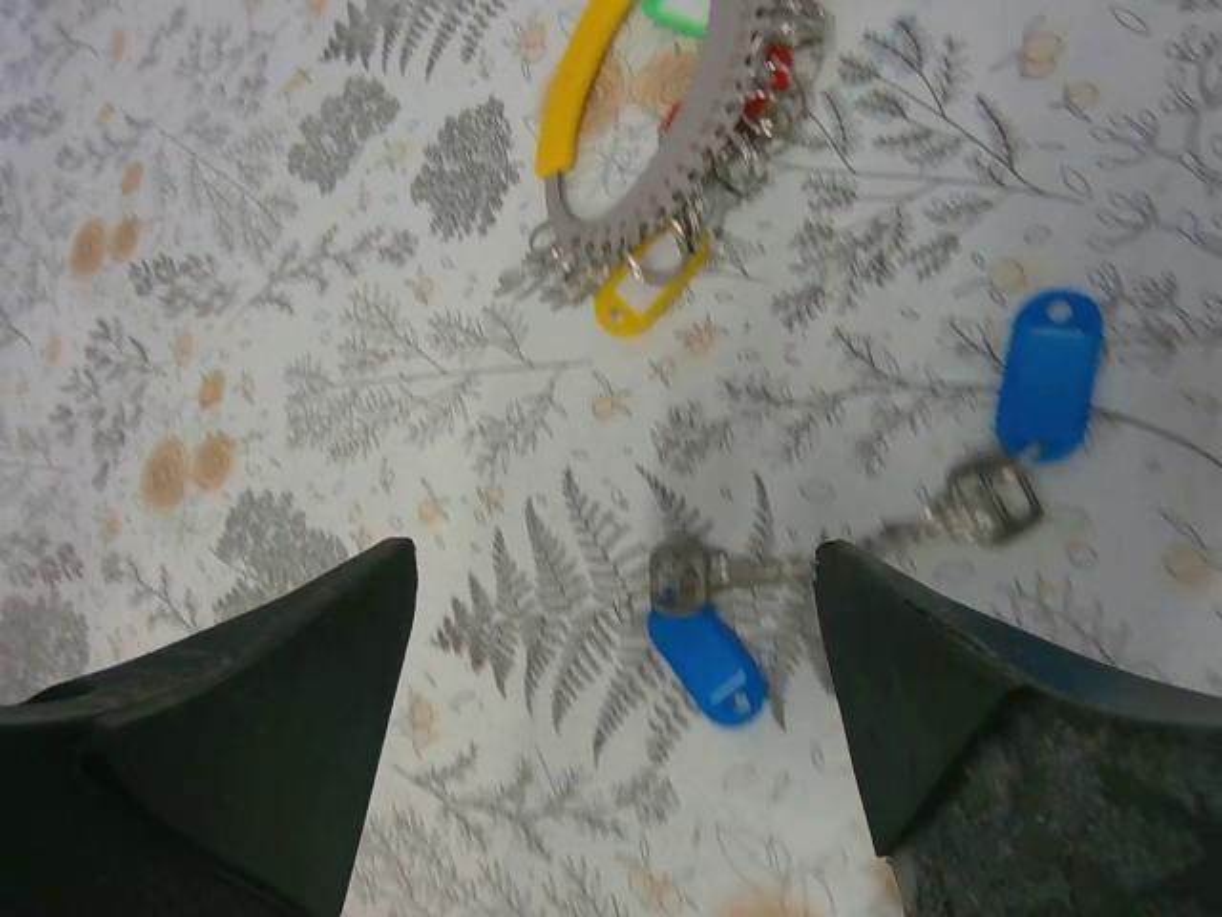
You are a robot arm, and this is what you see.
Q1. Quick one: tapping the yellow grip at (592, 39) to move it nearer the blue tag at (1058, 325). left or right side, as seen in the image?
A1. Left.

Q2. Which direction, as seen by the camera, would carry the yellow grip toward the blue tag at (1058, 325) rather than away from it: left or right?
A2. Right.

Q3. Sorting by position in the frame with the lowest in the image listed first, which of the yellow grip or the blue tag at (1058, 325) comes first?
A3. The blue tag.

